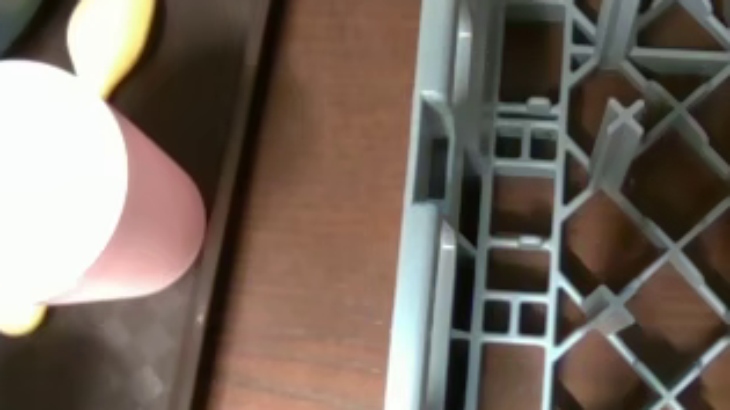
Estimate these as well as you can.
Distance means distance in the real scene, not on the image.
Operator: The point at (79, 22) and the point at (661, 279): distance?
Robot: roughly 25.9 cm
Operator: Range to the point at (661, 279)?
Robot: The depth is 27.5 cm.
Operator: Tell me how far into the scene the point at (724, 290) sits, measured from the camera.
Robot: Maybe 27.0 cm.
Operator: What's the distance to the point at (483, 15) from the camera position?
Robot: Approximately 25.3 cm.
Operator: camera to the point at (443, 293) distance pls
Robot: 21.1 cm.
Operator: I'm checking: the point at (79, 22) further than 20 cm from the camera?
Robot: yes
